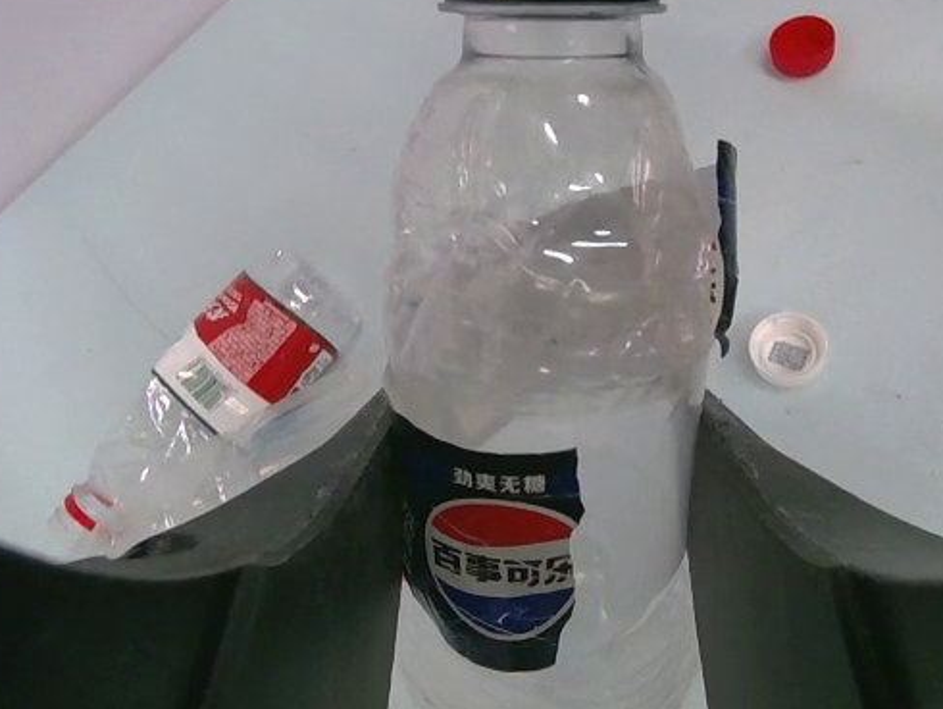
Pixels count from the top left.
If y grows downward from the top of the photo, does the red cap seen at (x=801, y=41) have a smaller y than the white cap seen at (x=790, y=347)?
Answer:
yes
If you rotated the image a full 360 degrees, which side of the red cap seen at (x=801, y=41) would the bottle seen at (x=553, y=272) be on, right or left?
Answer:
left
Copying the photo's arrangement of the red cap seen at (x=801, y=41) and the bottle seen at (x=553, y=272) onto a shelf, which side would the red cap seen at (x=801, y=41) occupy, left or right?
Answer:
right
To touch the bottle seen at (x=553, y=272), would the camera have to travel farther than the white cap seen at (x=790, y=347) is from it?
Answer:
no
With a depth crop keeping only points closer than some threshold, which of the bottle seen at (x=553, y=272) or the white cap seen at (x=790, y=347) could be kept while the other is removed?
Answer:
the bottle
